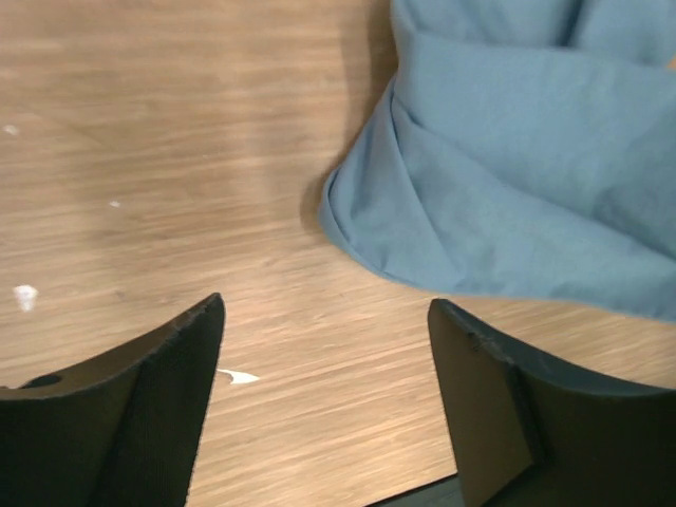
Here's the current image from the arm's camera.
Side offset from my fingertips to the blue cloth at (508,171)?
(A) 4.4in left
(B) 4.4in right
(B)
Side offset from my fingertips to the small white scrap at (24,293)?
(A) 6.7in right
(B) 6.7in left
(B)
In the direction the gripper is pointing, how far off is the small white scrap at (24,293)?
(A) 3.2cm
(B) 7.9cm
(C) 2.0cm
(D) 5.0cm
(D)
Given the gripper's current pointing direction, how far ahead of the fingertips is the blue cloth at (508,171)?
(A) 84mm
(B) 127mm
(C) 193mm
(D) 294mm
(B)
